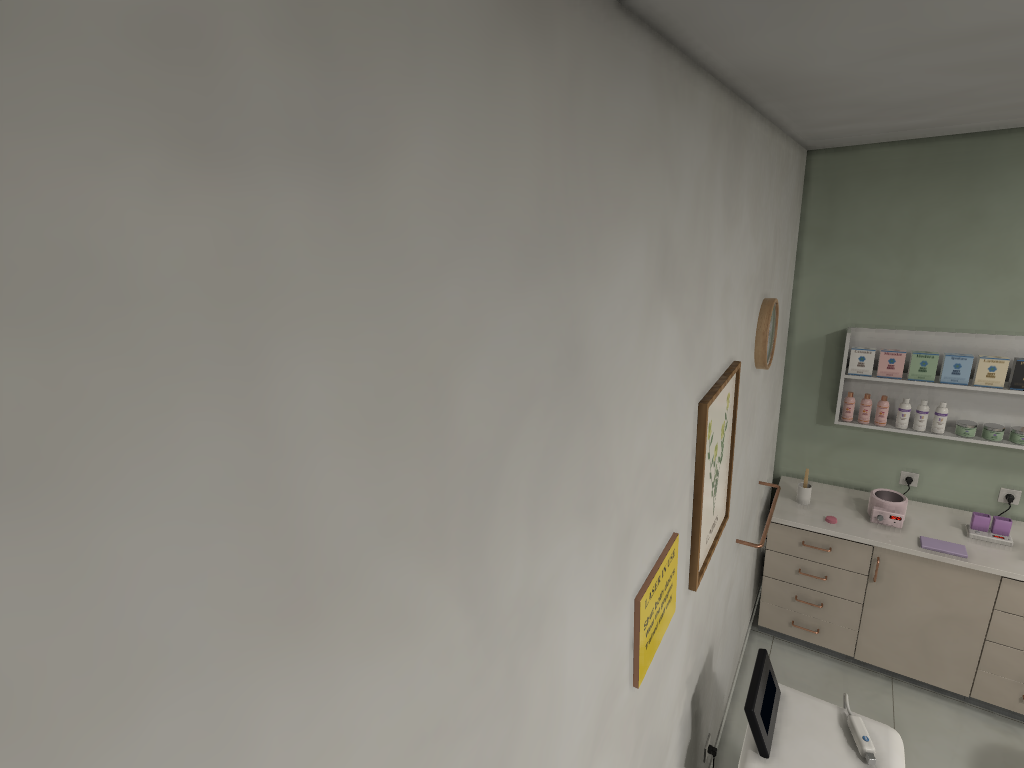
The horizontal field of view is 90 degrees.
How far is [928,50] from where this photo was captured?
1.02 metres

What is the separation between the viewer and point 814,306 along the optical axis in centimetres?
300.6

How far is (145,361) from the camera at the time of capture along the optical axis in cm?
27.8

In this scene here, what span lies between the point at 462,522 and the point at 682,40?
868 mm

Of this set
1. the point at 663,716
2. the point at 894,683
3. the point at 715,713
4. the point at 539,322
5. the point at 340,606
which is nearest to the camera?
the point at 340,606

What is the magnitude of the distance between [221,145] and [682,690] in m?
1.91

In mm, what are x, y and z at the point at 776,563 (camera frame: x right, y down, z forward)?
(1545, 1049, 3011)

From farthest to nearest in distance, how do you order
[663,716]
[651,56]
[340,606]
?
1. [663,716]
2. [651,56]
3. [340,606]

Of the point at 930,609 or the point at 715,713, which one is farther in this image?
the point at 930,609

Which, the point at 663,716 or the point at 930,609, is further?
the point at 930,609

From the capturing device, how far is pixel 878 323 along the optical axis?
286.0cm

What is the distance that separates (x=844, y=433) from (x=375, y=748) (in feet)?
11.13

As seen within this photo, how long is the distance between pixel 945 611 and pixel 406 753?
3.20m

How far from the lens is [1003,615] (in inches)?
97.26

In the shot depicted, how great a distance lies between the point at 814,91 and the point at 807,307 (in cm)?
196.6

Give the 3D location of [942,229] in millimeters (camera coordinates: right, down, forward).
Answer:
(2175, -781, 2603)

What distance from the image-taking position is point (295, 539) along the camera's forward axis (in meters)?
0.37

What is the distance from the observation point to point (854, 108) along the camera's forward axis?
1.62 meters

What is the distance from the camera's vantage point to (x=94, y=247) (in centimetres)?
25.3

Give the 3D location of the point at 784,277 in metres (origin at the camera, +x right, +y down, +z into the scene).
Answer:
(1.397, -0.546, 2.642)

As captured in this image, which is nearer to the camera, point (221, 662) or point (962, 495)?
point (221, 662)

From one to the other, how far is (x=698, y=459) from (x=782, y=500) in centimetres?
206.6

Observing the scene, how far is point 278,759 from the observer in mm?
380
